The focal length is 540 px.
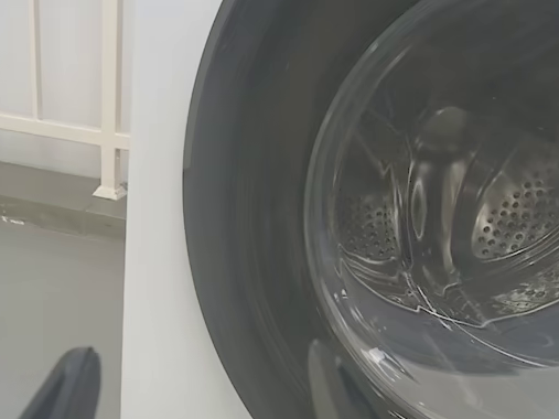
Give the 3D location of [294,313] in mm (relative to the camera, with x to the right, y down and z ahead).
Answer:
(13, 87, 447)

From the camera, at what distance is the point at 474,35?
0.410 metres

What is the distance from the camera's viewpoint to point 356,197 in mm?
463

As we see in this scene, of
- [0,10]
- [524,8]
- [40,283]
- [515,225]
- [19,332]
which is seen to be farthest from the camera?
[0,10]

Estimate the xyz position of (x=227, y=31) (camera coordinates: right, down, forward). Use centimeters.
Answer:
(-3.6, -11.7, 38.4)

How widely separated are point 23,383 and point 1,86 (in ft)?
2.896

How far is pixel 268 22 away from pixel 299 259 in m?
0.178

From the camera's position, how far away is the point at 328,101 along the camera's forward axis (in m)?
0.417

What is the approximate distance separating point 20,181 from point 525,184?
1325 mm

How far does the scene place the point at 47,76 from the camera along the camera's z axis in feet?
4.470

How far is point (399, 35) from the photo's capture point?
0.404 meters

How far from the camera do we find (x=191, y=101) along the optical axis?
1.324 ft

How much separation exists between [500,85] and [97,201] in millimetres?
1153

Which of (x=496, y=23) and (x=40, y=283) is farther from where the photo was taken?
(x=40, y=283)

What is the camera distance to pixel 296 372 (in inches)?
17.80

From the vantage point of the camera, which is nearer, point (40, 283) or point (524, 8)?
point (524, 8)

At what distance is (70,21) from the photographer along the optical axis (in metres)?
1.317

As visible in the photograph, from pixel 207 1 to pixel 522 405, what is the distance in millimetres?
423

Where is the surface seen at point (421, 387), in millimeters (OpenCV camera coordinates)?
(130, 163, 490)

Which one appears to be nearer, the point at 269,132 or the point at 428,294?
the point at 269,132

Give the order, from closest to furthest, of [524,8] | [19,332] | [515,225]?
1. [524,8]
2. [515,225]
3. [19,332]

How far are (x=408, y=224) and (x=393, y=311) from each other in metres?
0.079

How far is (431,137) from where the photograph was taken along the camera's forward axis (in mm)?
455
